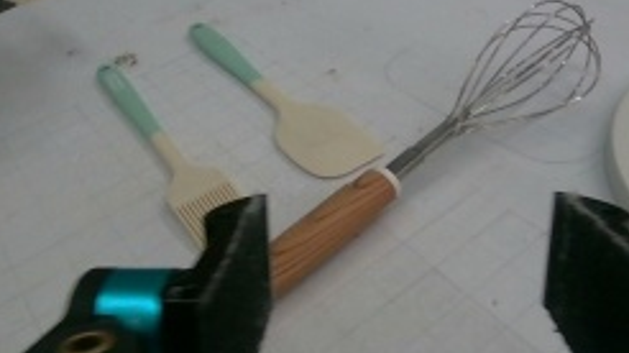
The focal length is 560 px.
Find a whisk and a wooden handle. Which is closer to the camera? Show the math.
Whisk: at (535, 70), depth: about 32.7 cm
Wooden handle: at (323, 231), depth: about 23.1 cm
Depths: 23.1 < 32.7
Answer: wooden handle
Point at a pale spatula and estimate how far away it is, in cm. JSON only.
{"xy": [200, 188], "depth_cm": 27.7}
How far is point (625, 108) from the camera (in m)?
0.276
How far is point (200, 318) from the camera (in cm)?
7.0
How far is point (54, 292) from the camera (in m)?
0.249
